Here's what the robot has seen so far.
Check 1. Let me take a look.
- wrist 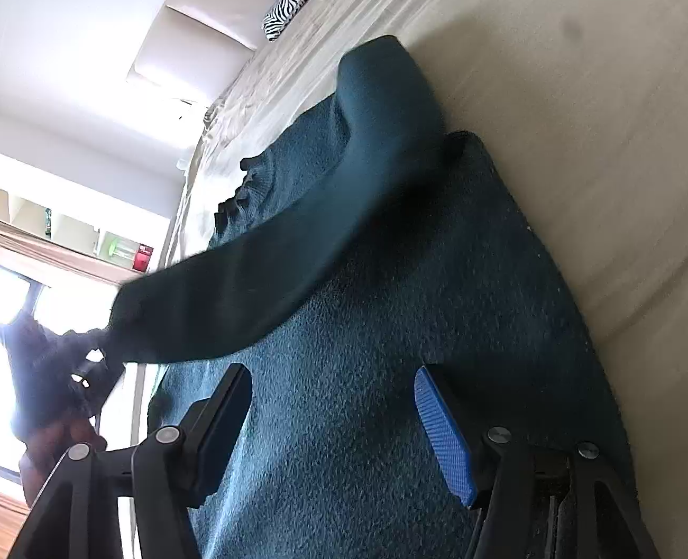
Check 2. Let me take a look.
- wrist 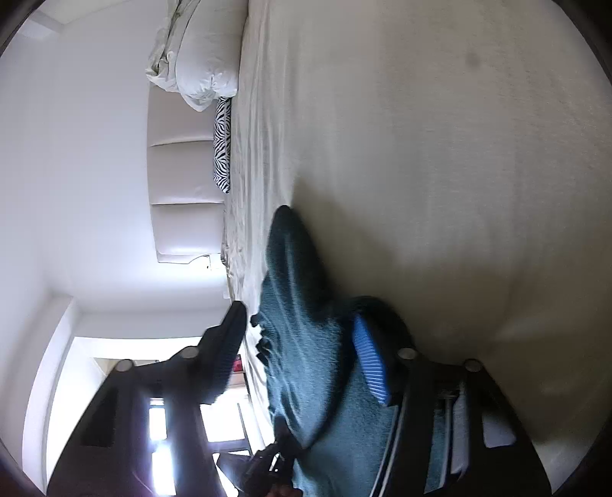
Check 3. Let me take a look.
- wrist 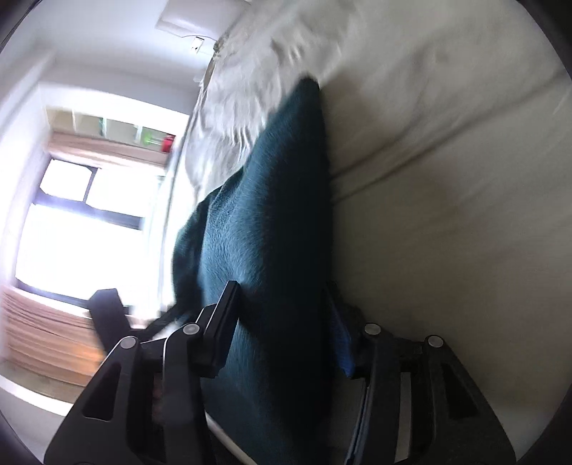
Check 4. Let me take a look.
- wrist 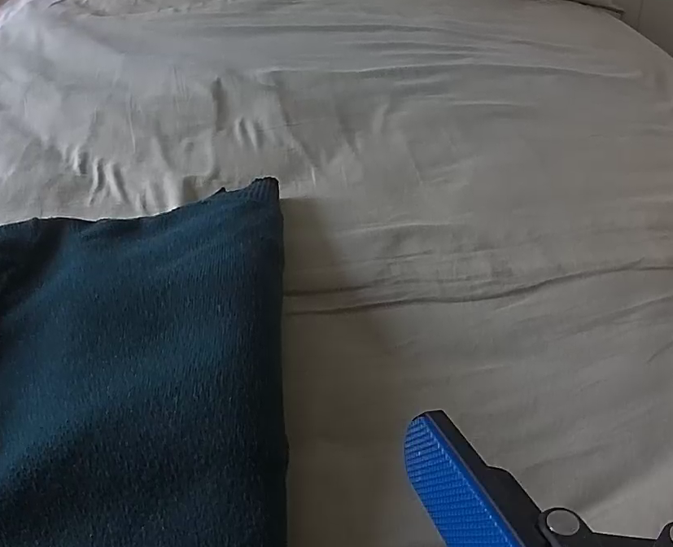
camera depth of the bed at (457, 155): 0.52 m
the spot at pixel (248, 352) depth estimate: 0.26 m
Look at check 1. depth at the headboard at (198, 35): 1.21 m
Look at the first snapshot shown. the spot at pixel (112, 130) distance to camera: 1.70 m
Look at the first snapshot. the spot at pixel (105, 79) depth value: 1.38 m
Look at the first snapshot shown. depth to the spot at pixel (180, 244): 0.65 m
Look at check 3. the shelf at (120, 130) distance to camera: 1.98 m
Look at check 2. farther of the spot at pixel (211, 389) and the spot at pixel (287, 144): the spot at pixel (287, 144)
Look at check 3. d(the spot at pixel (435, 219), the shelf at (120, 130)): 3.00 m
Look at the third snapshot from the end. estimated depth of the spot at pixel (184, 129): 1.32 m
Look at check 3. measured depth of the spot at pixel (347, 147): 0.12 m
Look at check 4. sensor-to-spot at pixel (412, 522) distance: 0.25 m
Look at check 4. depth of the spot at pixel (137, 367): 0.25 m
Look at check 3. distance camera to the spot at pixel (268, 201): 0.12 m
